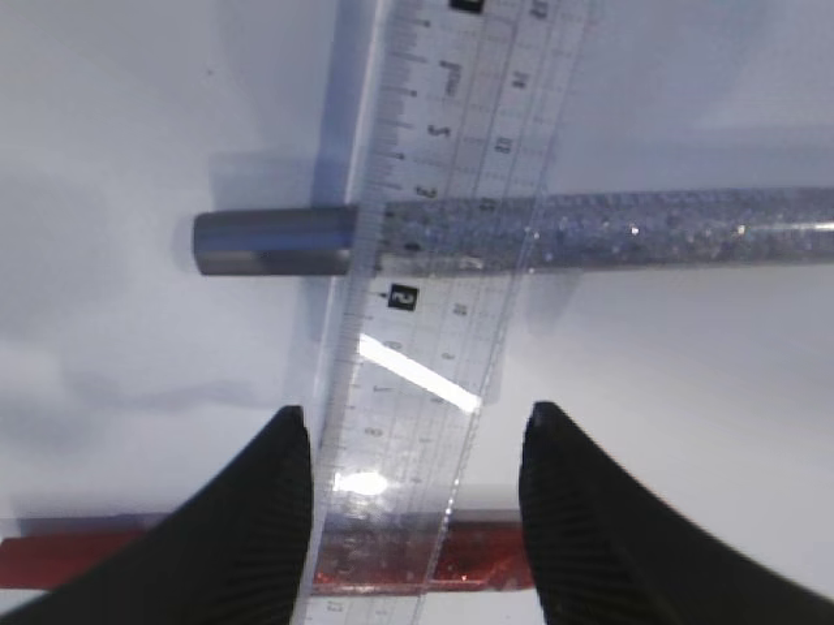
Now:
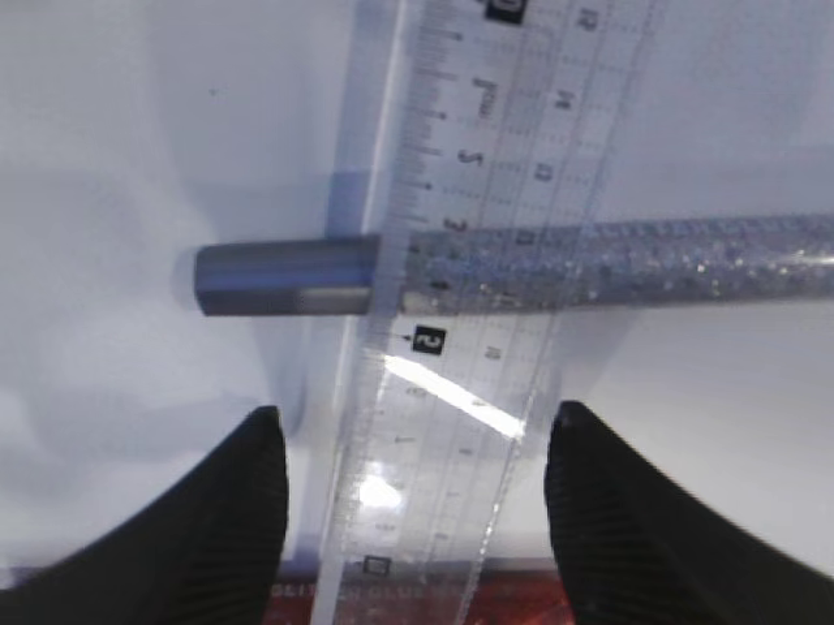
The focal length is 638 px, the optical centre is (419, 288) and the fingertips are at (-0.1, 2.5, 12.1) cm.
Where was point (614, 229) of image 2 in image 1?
[568, 199]
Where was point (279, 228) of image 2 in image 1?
[270, 198]
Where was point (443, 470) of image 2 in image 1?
[417, 417]
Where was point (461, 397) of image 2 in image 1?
[432, 351]
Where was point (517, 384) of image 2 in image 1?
[482, 339]
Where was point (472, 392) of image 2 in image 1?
[441, 346]
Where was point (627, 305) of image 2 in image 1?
[579, 267]
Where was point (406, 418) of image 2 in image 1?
[383, 370]
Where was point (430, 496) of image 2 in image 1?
[404, 443]
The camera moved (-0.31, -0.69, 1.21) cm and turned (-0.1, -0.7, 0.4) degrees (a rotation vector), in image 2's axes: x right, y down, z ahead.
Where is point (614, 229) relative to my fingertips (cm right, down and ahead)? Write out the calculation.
Match in image 1: (568, 199)
Lens distortion: small
Without the rotation = (568, 199) rotated by (0.1, 0.7, -0.4) degrees = (576, 197)
Shift in x = 576 - 614 = -38 px
Pixels from centre = 576 - 419 = 157 px
Depth = (focal length · move right - pixels from centre · move ahead) / shift = (638 · (-0.31) - 157 · 1.21) / (-38) = (-197.78 - 189.97) / (-38) = -387.75 / (-38) = 10.2 cm
Right of the camera = (x - centre x) · depth / focal length = (614 - 419) · 10.2 / 638 = 3.1 cm
Down from the camera = (y - centre y) · depth / focal length = (229 - 288) · 10.2 / 638 = -0.9 cm
From the fingertips = (right, down, depth) - fingertips = (3.1, -0.9, 10.2) - (-0.1, 2.5, 12.1) = (3.2, -3.4, -1.9) cm
Between the fingers? no
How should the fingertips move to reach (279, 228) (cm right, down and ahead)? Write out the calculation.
Match in image 1: (270, 198)
Lens distortion: small
Without the rotation = (270, 198) rotated by (0.1, 0.7, -0.4) degrees = (278, 198)
Shift in y = 198 - 228 = -30 px
Pixels from centre = 198 - 288 = -90 px
Depth = (focal length · move down - pixels from centre · move ahead) / shift = (638 · (-0.69) - (-90) · 1.21) / (-30) = (-440.22 - (-108.9)) / (-30) = -331.32 / (-30) = 11.0 cm
Right of the camera = (x - centre x) · depth / focal length = (279 - 419) · 11.0 / 638 = -2.4 cm
Down from the camera = (y - centre y) · depth / focal length = (228 - 288) · 11.0 / 638 = -1.0 cm
From the fingertips = (right, down, depth) - fingertips = (-2.4, -1.0, 11.0) - (-0.1, 2.5, 12.1) = (-2.3, -3.5, -1.1) cm
Between the fingers? no
